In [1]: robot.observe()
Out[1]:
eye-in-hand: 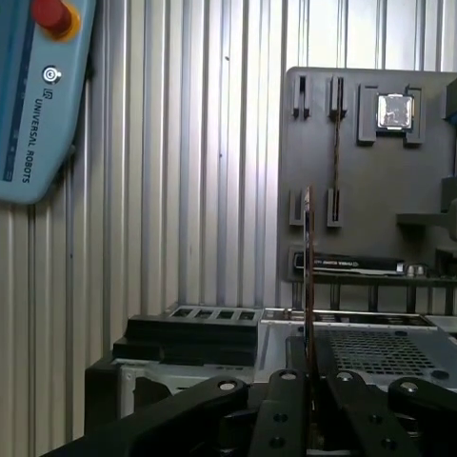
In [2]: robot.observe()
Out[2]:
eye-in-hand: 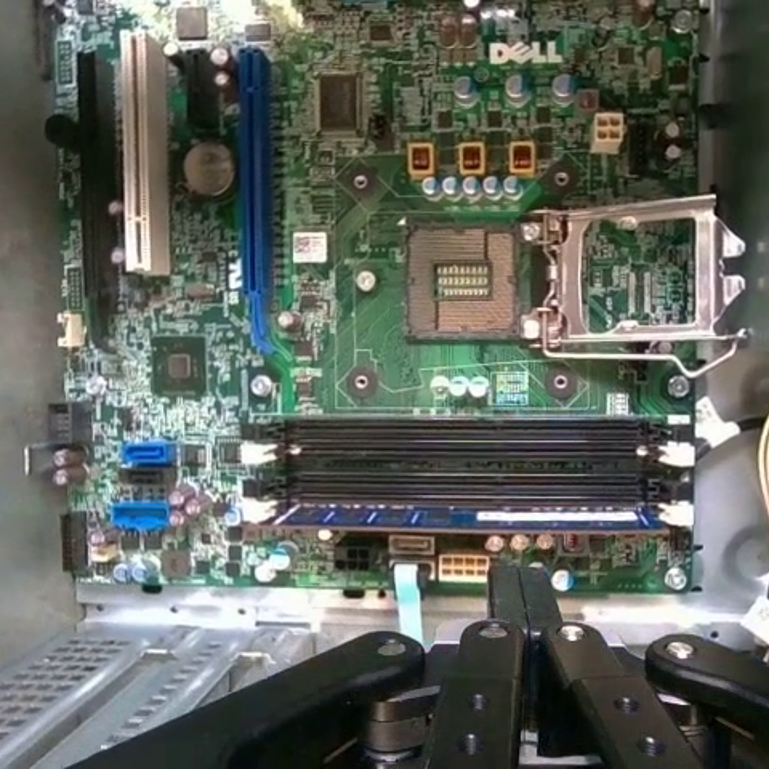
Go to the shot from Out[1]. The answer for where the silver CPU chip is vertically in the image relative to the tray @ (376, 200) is up.
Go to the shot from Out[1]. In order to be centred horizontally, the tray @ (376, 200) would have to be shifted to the left.
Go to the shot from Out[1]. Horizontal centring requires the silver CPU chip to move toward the left.
